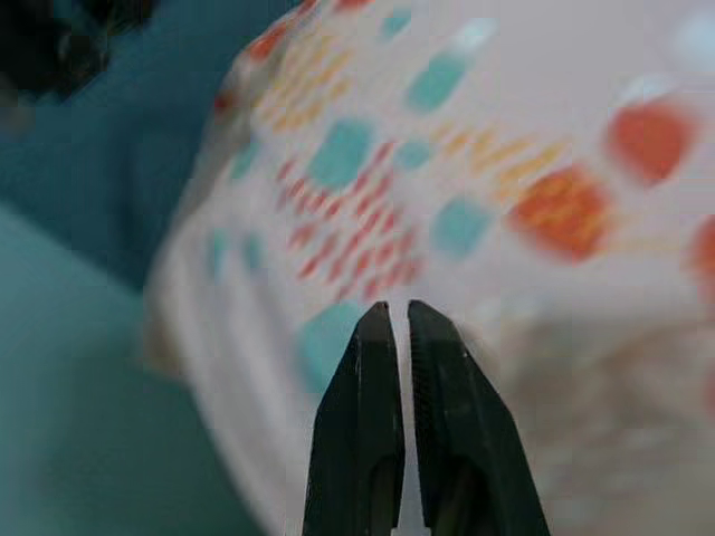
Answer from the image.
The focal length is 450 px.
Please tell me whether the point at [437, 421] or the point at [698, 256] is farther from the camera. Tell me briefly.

My answer is the point at [698, 256].

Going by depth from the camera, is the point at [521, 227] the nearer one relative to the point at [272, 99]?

yes

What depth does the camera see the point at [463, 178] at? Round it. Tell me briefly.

Roughly 5 inches.

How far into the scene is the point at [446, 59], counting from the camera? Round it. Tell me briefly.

Depth: 6 inches.

